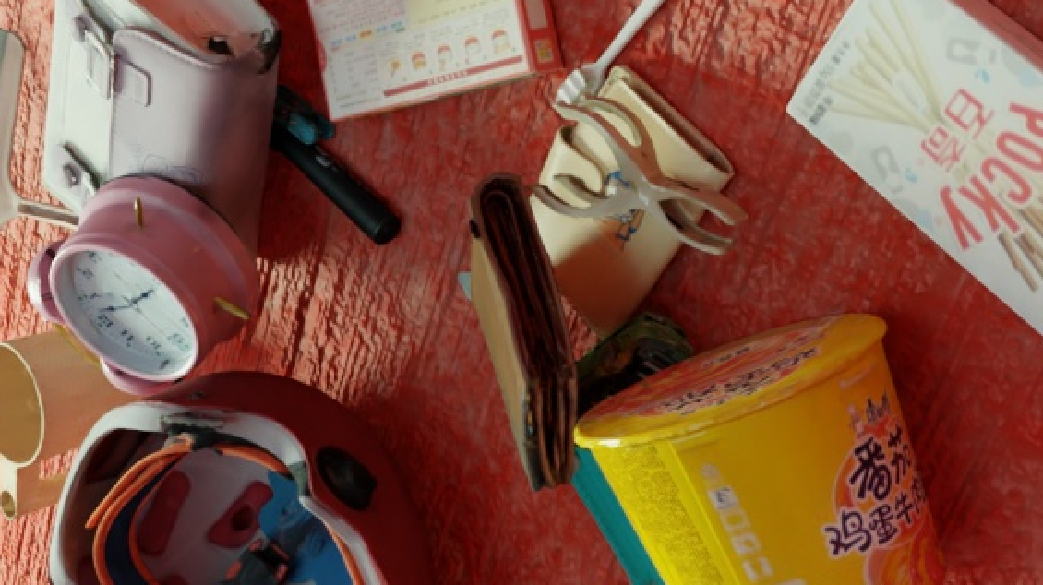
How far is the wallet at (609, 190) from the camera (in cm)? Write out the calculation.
Edges: (563, 299), (725, 155)
Real size: about 10.5 cm
Size in the image = sqrt((725 - 563)^2 + (299 - 155)^2) = 217 px
Focal length: about 1690 px
Depth = focal length * real size / size in the image = 1690 * 10.5 / 217 = 81.8 cm
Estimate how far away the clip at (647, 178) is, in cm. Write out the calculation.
Edges: (531, 186), (729, 249)
Real size: about 9.7 cm
Size in the image = sqrt((729 - 531)^2 + (249 - 186)^2) = 208 px
Depth = focal length * real size / size in the image = 1690 * 9.7 / 208 = 78.8 cm
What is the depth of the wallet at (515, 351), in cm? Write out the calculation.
Edges: (481, 183), (569, 478)
Real size: about 14.5 cm
Size in the image = sqrt((569 - 481)^2 + (478 - 183)^2) = 308 px
Depth = focal length * real size / size in the image = 1690 * 14.5 / 308 = 79.6 cm
